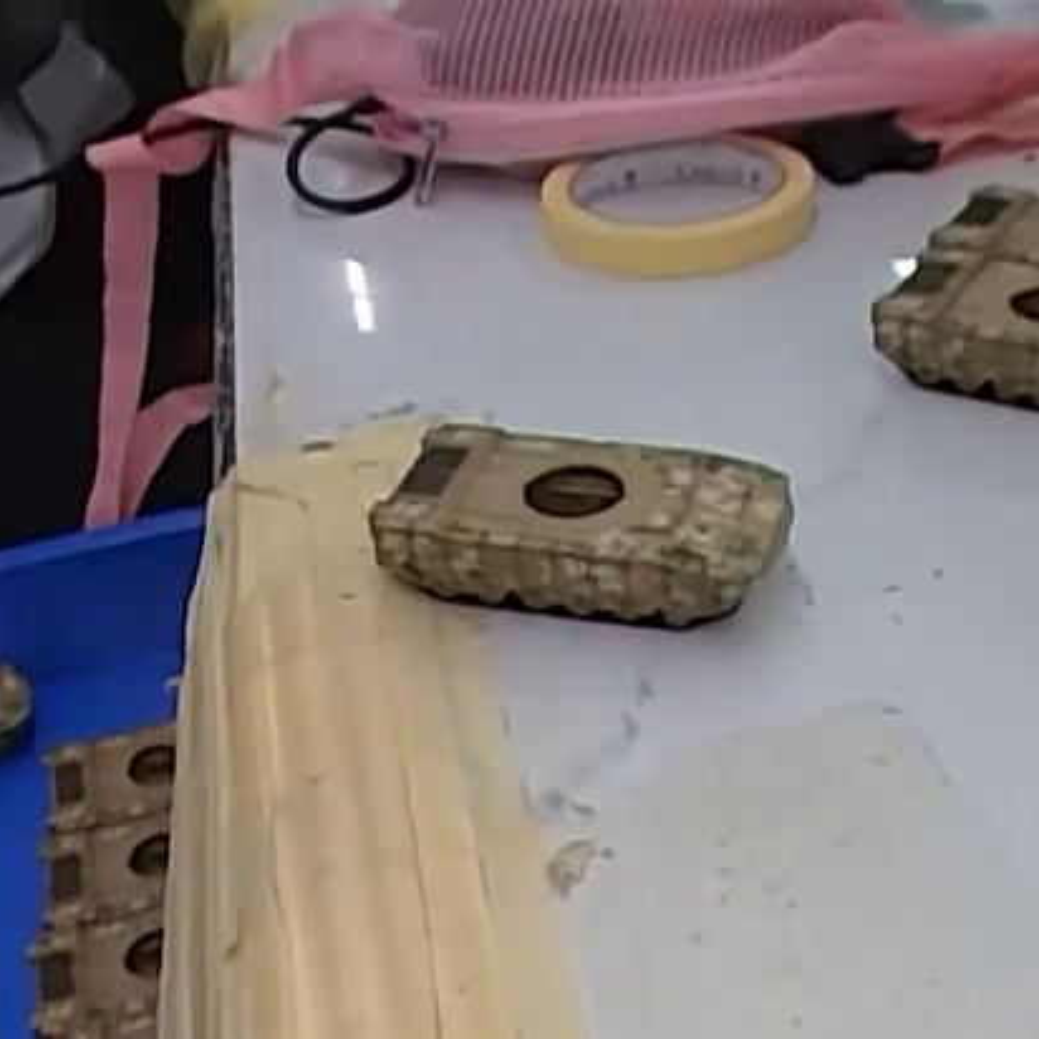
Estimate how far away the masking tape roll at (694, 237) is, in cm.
56.1
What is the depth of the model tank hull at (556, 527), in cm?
38.2
